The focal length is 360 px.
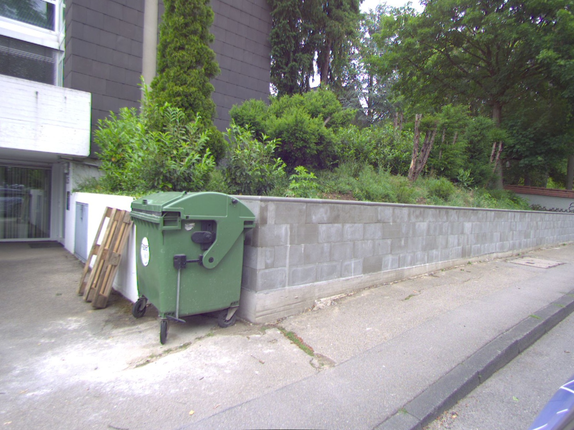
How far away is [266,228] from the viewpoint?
4.08 m

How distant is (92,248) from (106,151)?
254cm

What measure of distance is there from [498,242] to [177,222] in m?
8.42

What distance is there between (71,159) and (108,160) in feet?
5.44

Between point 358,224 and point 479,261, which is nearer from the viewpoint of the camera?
point 358,224

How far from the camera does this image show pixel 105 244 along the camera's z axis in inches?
186

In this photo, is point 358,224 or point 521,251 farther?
point 521,251

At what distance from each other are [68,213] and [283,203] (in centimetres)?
640

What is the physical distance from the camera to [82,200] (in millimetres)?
7008

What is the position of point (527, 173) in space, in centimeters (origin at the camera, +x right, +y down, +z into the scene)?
(1523, -251, 2260)

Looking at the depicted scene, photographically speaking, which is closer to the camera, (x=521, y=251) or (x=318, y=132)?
(x=318, y=132)

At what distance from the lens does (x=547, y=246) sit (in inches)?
458

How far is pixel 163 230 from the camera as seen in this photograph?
335 centimetres

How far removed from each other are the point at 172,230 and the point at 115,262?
5.15 feet

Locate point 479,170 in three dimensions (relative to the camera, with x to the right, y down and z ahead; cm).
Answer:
(741, -163, 1368)

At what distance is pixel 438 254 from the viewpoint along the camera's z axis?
6.90 metres

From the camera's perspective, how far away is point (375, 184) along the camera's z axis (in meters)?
8.39

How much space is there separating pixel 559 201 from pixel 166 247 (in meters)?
24.4

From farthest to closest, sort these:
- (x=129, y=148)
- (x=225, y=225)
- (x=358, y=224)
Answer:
1. (x=358, y=224)
2. (x=129, y=148)
3. (x=225, y=225)

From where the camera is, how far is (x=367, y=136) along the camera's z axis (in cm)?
1113

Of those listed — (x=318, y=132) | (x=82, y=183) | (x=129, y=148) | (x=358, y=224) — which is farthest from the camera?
(x=82, y=183)

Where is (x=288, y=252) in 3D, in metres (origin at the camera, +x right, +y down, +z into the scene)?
(0.01, 0.44, 4.35)

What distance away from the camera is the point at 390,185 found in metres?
9.18
